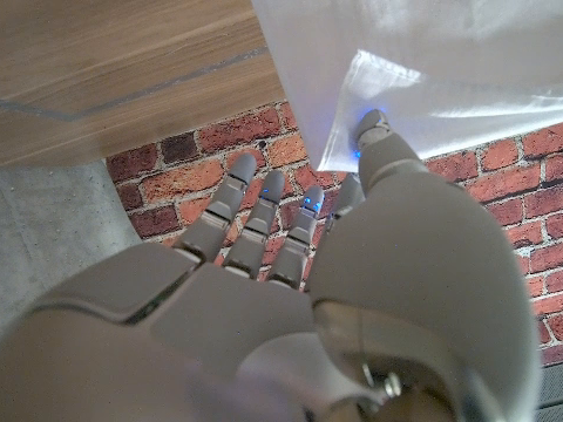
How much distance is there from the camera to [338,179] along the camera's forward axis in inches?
24.30

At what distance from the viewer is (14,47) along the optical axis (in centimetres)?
23.2

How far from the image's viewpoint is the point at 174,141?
0.634 metres

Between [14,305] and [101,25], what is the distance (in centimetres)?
48.6

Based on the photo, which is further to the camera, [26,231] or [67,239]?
[67,239]

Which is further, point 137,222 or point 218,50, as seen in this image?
point 137,222

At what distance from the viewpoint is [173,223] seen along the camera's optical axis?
0.660 metres

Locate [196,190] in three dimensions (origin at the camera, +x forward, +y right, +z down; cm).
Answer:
(64.7, -20.1, -4.5)

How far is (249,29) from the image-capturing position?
29.6cm

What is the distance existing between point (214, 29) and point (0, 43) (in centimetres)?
16.6

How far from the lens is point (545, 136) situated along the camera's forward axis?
56.8 centimetres

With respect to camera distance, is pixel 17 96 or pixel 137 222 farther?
pixel 137 222

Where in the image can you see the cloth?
(473, 70)

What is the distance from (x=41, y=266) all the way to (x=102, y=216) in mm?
195

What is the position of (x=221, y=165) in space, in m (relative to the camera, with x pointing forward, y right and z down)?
(0.635, -0.140, -0.098)

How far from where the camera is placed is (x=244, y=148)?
0.627 m

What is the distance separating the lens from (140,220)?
66.5 cm

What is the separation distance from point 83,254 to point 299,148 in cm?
54.2
